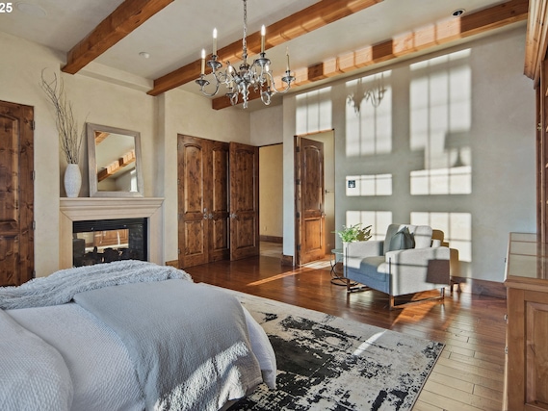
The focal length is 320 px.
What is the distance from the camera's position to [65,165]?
14.9 ft

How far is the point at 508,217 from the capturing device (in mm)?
3700

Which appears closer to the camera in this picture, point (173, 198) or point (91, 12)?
point (91, 12)

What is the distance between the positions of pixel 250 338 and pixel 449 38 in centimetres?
384

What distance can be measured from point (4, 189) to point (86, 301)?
3.06m

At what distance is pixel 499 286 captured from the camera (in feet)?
12.4

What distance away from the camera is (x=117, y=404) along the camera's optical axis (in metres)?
1.22

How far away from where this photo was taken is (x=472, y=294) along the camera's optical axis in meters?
3.88

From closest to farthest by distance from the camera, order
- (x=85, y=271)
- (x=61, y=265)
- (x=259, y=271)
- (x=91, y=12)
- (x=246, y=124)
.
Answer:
(x=85, y=271) < (x=91, y=12) < (x=61, y=265) < (x=259, y=271) < (x=246, y=124)

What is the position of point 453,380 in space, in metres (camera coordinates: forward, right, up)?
(2.07, 1.17, -1.15)

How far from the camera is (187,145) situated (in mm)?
5746

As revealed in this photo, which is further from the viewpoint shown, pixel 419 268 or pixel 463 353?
pixel 419 268

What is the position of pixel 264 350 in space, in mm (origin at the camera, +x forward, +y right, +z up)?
(1878, -57, -861)

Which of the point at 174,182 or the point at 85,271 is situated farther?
the point at 174,182

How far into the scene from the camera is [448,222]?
410 centimetres

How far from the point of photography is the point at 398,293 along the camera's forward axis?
331 cm

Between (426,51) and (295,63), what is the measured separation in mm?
1768

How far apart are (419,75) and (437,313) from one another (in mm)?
3079

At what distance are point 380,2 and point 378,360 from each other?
316 centimetres

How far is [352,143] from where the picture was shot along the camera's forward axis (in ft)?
16.4

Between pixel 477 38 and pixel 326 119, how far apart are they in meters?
2.24

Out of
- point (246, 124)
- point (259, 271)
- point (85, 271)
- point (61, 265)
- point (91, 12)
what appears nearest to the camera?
point (85, 271)

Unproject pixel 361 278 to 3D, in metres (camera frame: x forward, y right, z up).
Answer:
(3.73, 1.03, -0.86)
